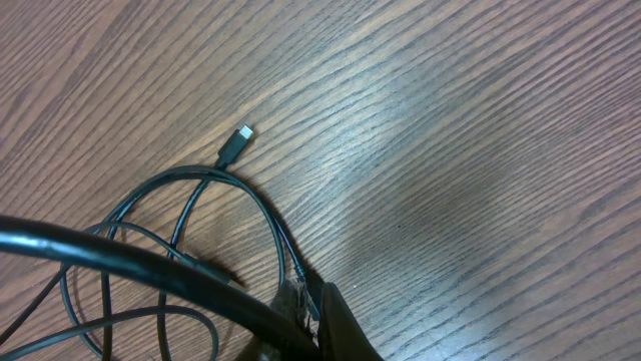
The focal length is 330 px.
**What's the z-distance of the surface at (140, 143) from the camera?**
23.9 cm

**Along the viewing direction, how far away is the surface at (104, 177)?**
24.8 cm

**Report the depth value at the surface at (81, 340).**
26.4 cm

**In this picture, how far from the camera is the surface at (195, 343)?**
24.2 cm

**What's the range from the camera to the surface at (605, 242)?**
18.2 cm

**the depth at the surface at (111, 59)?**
24.0 cm

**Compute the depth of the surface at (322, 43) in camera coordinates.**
20.7 cm

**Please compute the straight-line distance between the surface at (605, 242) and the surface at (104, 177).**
33.5 cm

